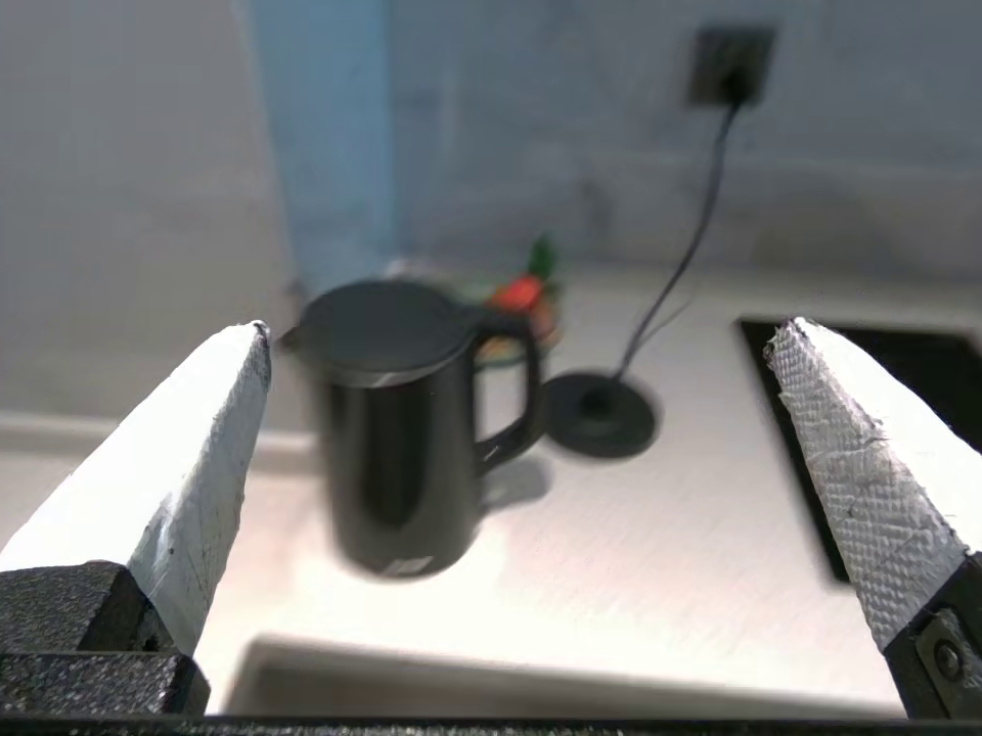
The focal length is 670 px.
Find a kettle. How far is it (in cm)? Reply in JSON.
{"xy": [401, 430], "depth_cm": 47.5}
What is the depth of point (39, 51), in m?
0.452
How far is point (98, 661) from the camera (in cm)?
6.5
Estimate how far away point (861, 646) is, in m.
0.529
